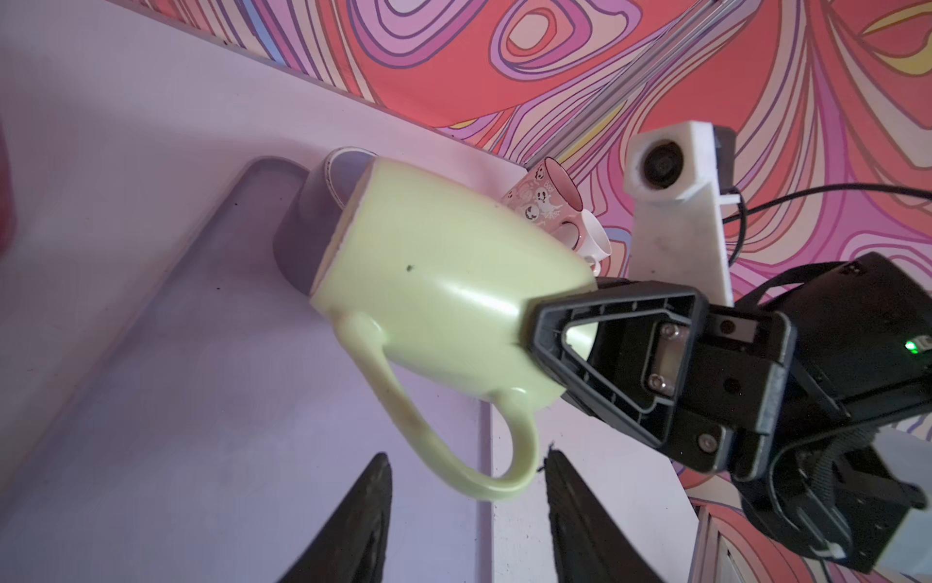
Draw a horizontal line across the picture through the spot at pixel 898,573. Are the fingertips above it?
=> yes
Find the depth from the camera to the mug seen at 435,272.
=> 0.106 m
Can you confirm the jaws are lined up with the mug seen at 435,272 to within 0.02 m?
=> no
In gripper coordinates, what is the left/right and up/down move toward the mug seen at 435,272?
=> left 0.010 m / up 0.044 m
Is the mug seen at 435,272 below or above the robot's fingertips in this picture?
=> above
